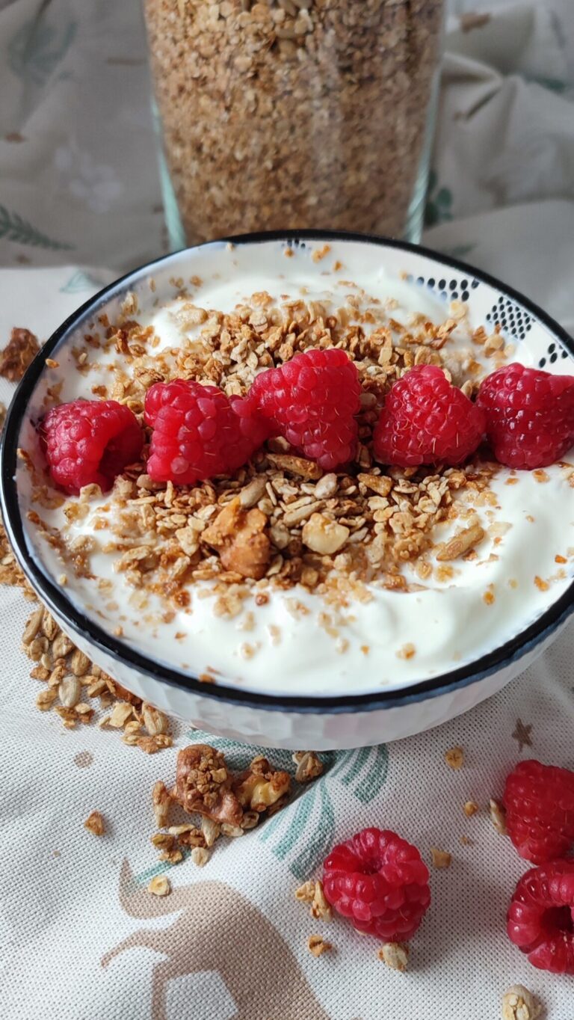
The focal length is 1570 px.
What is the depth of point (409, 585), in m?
0.30
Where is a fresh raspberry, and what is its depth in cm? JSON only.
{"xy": [199, 431], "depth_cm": 30.2}
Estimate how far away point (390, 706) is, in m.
0.28
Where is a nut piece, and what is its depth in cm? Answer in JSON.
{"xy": [206, 784], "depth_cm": 31.7}
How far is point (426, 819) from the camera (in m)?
0.32
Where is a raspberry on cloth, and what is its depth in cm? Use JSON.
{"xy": [378, 883], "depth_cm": 30.0}
